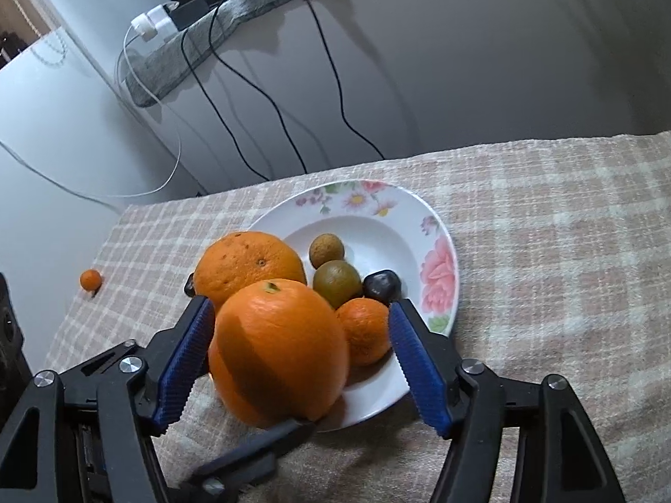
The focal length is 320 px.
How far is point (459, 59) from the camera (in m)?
0.330
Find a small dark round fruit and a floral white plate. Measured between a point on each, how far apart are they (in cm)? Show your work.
Small dark round fruit: pixel (383, 285), depth ≈ 18.0 cm
Floral white plate: pixel (386, 227), depth ≈ 21.1 cm
Offset in the image plane ≈ 3.5 cm
Depth offset = 21.1 - 18.0 = 3.1 cm
Distance = sqrt(offset in the image plane^2 + depth offset^2) = sqrt(3.5^2 + 3.1^2) = 4.7 cm
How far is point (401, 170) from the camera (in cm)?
26.8
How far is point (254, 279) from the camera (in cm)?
18.3
